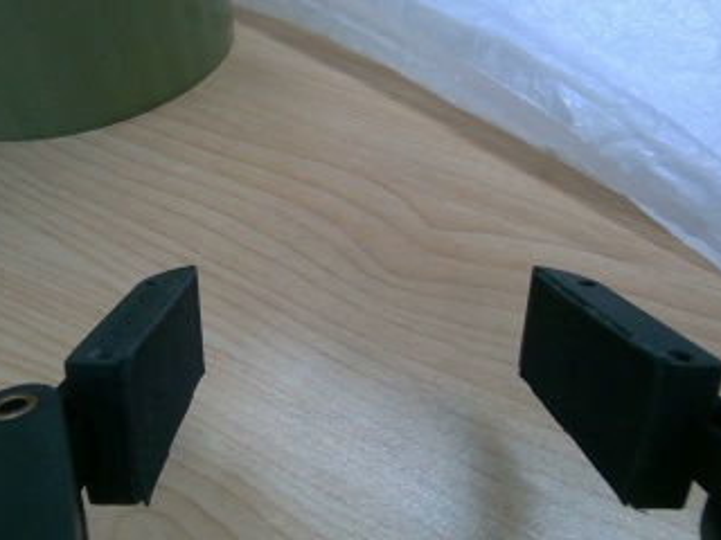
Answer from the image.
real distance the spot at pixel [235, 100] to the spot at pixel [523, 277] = 149mm
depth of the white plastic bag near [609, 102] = 172mm
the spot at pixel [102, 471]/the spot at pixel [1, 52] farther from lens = The spot at pixel [1, 52]
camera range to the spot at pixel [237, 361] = 134mm
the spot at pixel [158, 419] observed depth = 75mm
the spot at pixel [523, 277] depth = 155mm
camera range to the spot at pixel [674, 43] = 248mm
